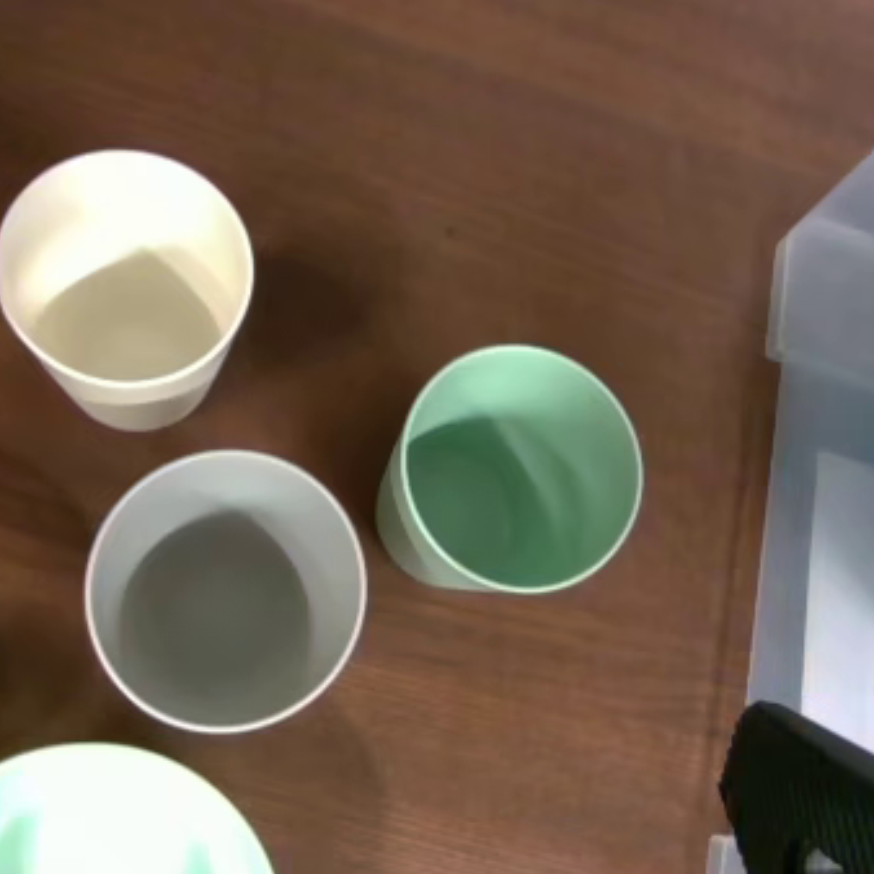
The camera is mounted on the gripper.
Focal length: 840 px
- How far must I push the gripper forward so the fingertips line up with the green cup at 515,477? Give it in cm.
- 22.0 cm
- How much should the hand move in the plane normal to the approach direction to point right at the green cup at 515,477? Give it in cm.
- 7.0 cm to the right; 7.8 cm down
